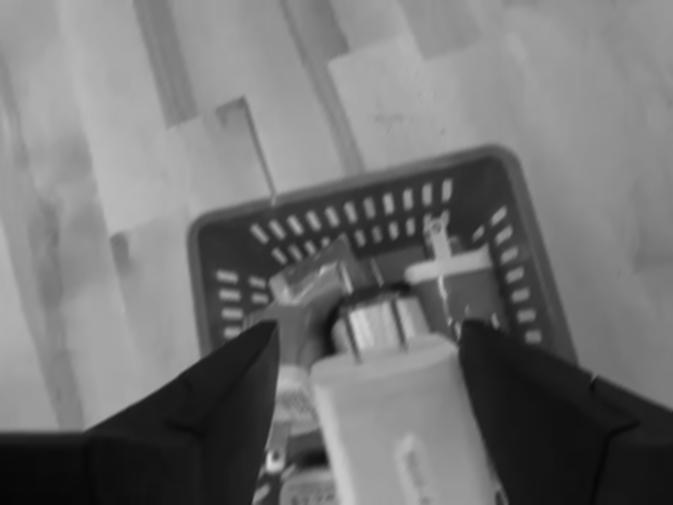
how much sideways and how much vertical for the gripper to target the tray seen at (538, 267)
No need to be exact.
right by 5cm; up by 1cm
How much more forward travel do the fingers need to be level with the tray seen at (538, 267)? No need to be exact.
roughly 3cm
